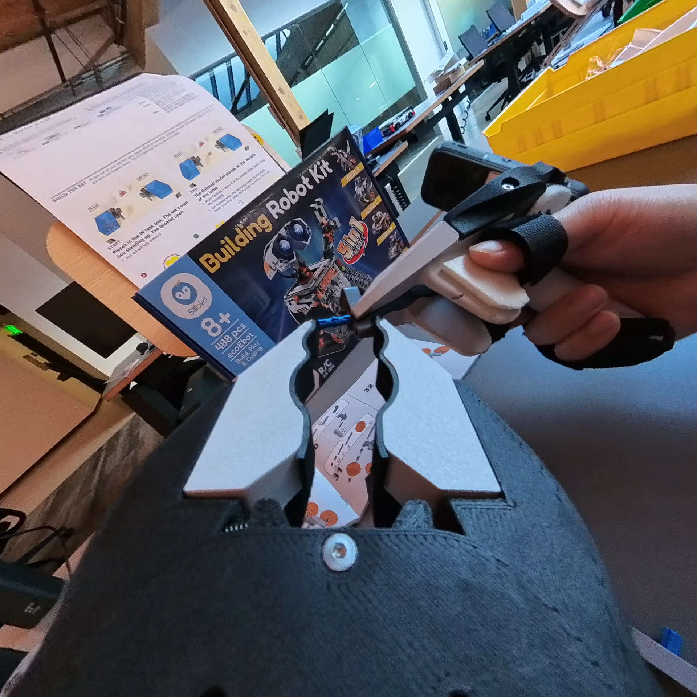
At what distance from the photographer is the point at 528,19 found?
9.207 ft

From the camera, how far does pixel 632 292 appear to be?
5.75 inches

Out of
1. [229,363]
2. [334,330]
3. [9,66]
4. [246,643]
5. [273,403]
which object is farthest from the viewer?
[9,66]

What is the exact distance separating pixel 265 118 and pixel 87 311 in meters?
3.793

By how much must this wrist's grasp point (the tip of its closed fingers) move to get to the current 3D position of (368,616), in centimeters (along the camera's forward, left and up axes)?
(-11.0, -0.3, -5.4)

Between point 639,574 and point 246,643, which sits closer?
point 246,643

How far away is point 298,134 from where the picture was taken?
2777 mm

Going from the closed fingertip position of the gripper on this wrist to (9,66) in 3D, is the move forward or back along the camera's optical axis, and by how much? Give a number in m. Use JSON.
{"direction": "forward", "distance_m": 2.635}

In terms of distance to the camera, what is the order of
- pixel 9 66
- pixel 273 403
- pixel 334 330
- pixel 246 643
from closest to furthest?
pixel 246 643 < pixel 273 403 < pixel 334 330 < pixel 9 66

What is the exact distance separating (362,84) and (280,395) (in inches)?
241.64

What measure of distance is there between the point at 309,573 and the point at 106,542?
4.0cm

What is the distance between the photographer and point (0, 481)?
4771mm

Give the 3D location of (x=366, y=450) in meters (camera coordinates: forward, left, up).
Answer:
(0.270, -0.016, -0.094)

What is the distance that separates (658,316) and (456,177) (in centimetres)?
15.4

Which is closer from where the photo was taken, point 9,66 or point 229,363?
point 229,363

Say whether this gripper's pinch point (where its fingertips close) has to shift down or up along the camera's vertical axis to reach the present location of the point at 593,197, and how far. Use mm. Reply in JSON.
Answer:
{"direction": "up", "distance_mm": 55}

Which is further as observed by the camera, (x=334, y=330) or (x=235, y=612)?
(x=334, y=330)

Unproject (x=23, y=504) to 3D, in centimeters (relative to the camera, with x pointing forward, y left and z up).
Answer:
(386.6, 430.3, -206.1)

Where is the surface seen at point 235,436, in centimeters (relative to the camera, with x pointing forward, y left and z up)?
(7.6, 2.9, -2.3)

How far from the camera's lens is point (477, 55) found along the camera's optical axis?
3.602m

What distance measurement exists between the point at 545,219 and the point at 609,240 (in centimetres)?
3.2

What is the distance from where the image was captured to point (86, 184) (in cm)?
36.8

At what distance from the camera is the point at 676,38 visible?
11.04 inches

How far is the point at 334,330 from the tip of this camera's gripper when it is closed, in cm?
24.8

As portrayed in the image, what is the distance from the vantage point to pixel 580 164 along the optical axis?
40.8 cm

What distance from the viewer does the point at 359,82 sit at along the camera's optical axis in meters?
4.564

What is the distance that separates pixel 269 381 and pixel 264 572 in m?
0.055
